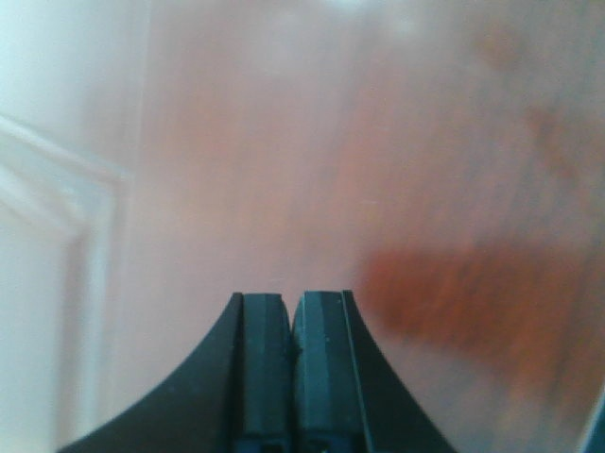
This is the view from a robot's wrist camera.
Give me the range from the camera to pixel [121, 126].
20.4 centimeters
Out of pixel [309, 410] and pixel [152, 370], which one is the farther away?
Pixel [152, 370]
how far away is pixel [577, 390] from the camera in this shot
11.1 centimeters
